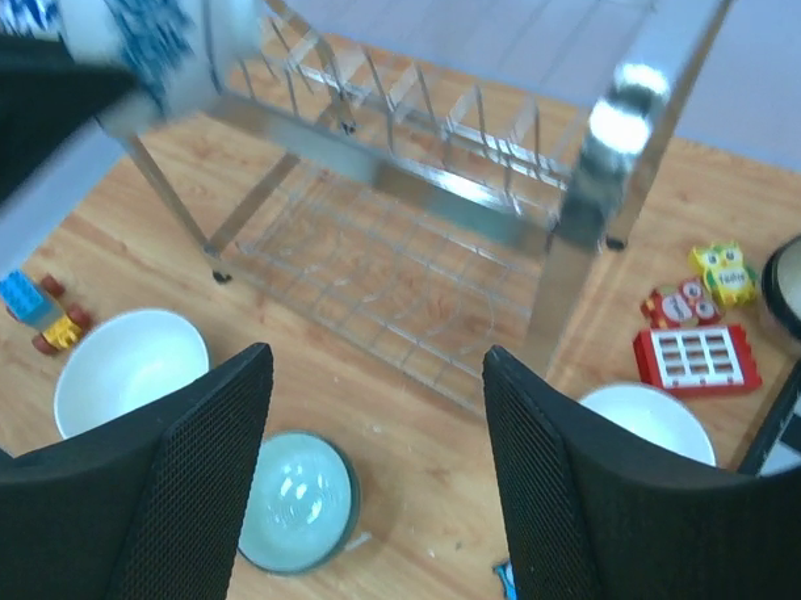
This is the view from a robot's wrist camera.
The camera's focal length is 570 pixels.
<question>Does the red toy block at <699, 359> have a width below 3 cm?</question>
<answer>No.</answer>
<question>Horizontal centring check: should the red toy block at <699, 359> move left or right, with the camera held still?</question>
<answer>Left.</answer>
